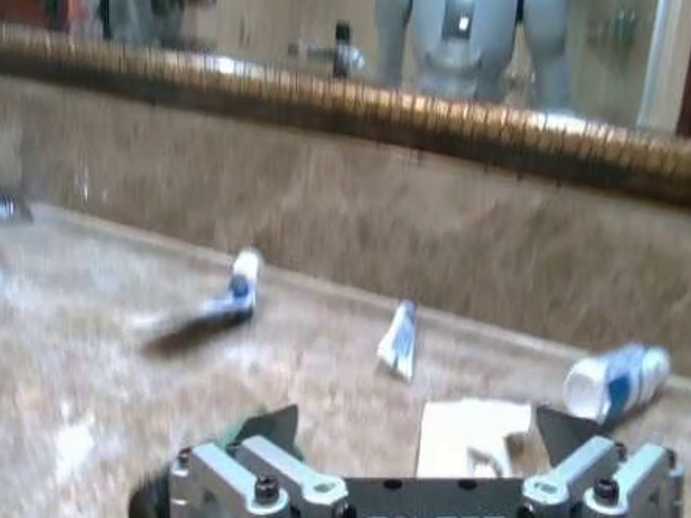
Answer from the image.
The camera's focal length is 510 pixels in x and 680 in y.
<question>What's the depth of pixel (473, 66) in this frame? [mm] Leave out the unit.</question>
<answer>1258</answer>
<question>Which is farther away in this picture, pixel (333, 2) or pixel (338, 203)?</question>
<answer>pixel (333, 2)</answer>
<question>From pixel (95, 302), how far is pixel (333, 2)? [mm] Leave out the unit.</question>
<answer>2664</answer>
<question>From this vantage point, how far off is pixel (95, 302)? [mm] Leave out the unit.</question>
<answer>485</answer>
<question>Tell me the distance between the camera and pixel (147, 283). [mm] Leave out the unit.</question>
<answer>539</answer>
